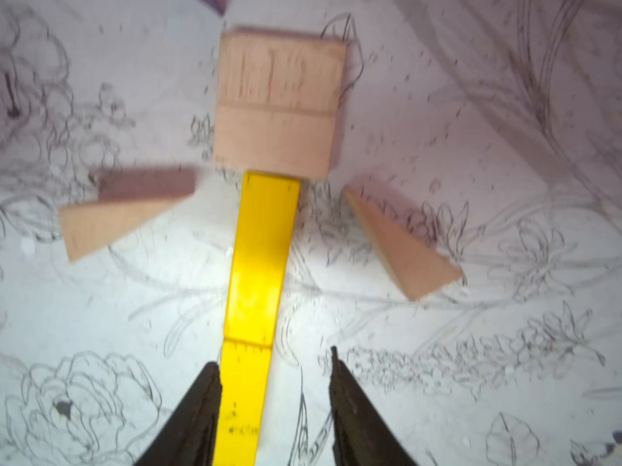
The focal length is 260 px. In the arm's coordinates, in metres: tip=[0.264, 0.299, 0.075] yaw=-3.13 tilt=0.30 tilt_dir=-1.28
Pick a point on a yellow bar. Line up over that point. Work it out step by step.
Yellow bar: pixel (268, 191)
Spot straight below the gripper: (285, 294)
Offset right in the image: about -0.009 m
Offset up in the image: about 0.060 m
Image right, in the arm's axes = (cos(yaw), sin(yaw)) = (cos(-3.13), sin(-3.13)) = (-1.000, -0.012)
Image up, in the arm's axes = (-sin(yaw), cos(yaw)) = (0.012, -1.000)
Move = offset right * image right + offset up * image up = -0.009 * (-1.000, -0.012) + 0.060 * (0.012, -1.000) = (0.010, -0.060) m
Goal = tip + move = (0.264, 0.299) + (0.010, -0.060) = (0.274, 0.239) m
Distance to move = sqrt(0.010^2 + (-0.060)^2) = 0.061 m
Lined up already (within 0.02 m)? 0.061 >= 0.02, so no
